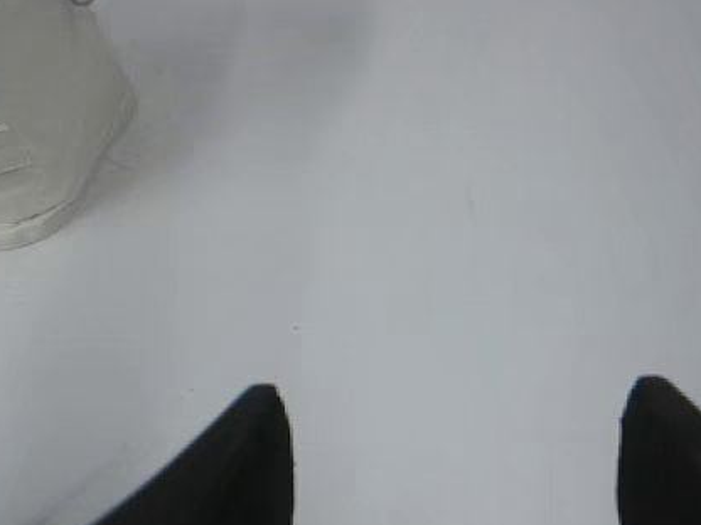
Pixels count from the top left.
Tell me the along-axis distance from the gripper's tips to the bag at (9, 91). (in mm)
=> 261mm
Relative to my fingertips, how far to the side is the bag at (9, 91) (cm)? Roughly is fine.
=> left 19cm
